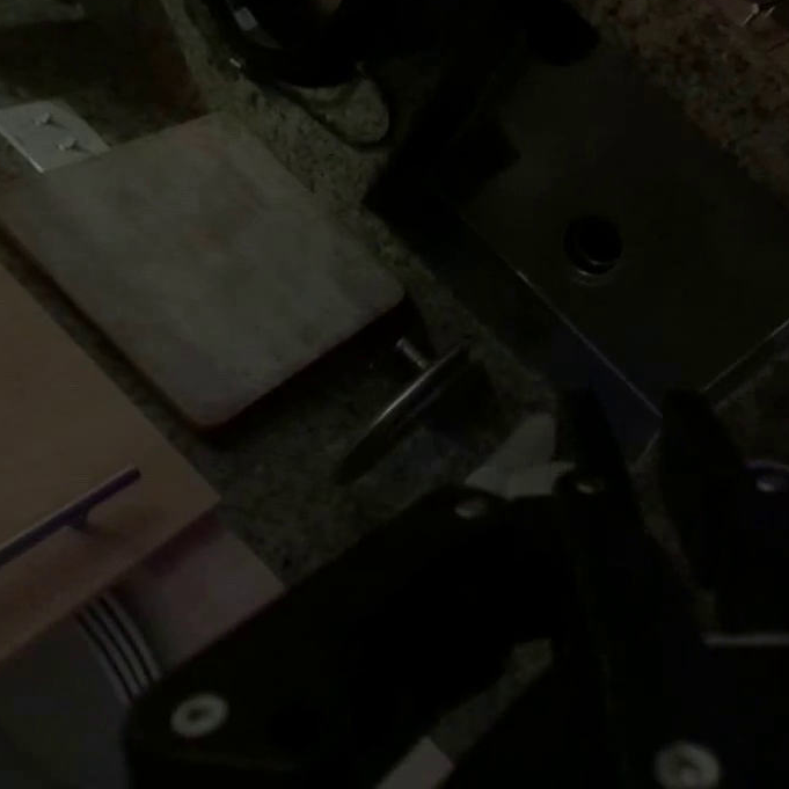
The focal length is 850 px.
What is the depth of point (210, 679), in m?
0.09
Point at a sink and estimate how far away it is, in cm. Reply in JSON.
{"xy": [663, 268], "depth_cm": 114.8}
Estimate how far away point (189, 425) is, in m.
0.95
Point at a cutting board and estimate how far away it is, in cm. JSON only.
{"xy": [199, 268], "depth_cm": 107.2}
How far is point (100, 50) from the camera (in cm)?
130.6
